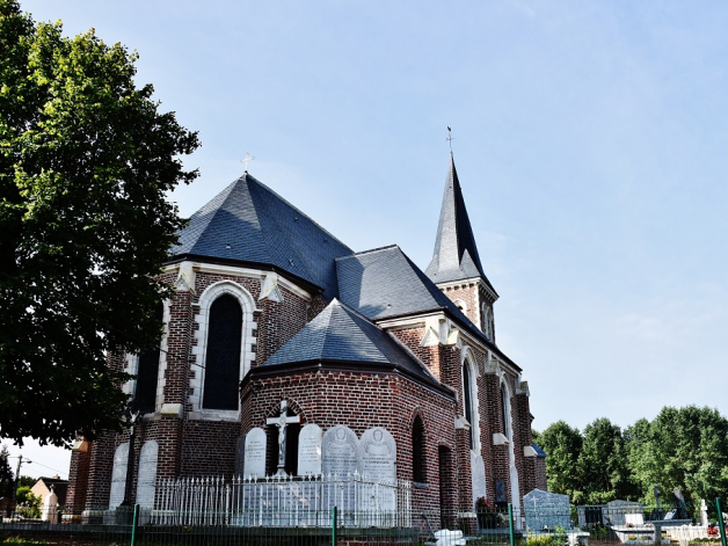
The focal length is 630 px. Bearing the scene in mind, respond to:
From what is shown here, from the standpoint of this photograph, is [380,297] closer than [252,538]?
No

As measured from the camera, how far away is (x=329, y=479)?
13764mm

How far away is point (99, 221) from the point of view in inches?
482

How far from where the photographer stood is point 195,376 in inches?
704

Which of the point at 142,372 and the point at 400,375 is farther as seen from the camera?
the point at 142,372

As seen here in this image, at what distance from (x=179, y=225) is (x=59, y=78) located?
4024mm

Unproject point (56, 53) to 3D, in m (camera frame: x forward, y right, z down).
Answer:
(12.62, -6.21, -4.42)

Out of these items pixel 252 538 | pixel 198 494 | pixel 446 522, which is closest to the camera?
pixel 252 538

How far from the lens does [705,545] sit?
18.4 metres

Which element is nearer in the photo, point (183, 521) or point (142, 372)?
point (183, 521)

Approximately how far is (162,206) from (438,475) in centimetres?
1003

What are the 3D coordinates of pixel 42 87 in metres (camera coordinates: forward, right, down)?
(12.80, -6.59, -3.80)

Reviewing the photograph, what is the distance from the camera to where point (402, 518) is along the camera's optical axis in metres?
13.6

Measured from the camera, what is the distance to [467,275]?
3380cm

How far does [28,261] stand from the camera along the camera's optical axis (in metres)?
11.9

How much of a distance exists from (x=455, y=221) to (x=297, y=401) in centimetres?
2278

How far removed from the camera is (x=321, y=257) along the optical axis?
25680 mm

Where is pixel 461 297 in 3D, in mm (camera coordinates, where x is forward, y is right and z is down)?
(33768, 5240, 1305)

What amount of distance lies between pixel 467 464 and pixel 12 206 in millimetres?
14327

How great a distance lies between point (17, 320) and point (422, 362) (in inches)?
483

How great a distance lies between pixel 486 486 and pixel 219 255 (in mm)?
12258

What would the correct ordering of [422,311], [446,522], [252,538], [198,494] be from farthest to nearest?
[422,311]
[446,522]
[198,494]
[252,538]

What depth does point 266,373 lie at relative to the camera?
51.6 feet
